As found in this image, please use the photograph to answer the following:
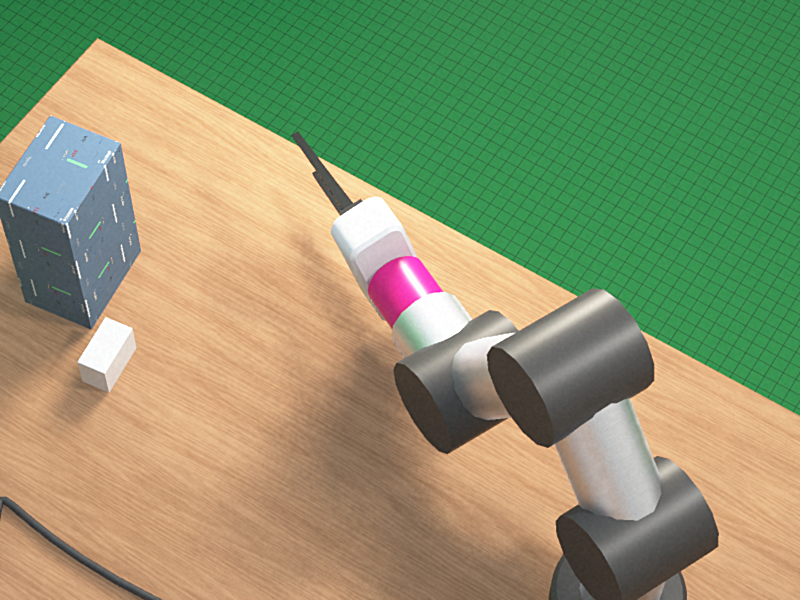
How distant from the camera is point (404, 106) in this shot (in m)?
2.684

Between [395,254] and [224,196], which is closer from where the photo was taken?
[395,254]

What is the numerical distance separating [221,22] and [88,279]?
122.3cm

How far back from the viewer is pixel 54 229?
4.996 feet

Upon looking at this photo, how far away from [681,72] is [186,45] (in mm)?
714

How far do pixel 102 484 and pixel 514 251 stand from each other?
108.8 cm

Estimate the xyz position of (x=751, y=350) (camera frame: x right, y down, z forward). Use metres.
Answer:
(0.461, 0.066, 2.486)

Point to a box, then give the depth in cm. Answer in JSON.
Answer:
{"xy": [70, 221], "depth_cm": 151.4}

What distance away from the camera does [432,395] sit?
144.8 centimetres

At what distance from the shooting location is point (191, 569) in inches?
60.45

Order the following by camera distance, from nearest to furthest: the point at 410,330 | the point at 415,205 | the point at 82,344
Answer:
the point at 410,330 → the point at 82,344 → the point at 415,205

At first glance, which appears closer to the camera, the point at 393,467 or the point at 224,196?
the point at 393,467

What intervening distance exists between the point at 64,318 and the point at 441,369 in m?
0.382

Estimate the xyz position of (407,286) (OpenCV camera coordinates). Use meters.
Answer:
(0.006, -0.011, 1.527)

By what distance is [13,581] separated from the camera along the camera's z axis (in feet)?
5.012

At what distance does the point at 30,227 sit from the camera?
1.539 meters

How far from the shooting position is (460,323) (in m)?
1.499

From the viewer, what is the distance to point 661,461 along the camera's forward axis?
139.9cm
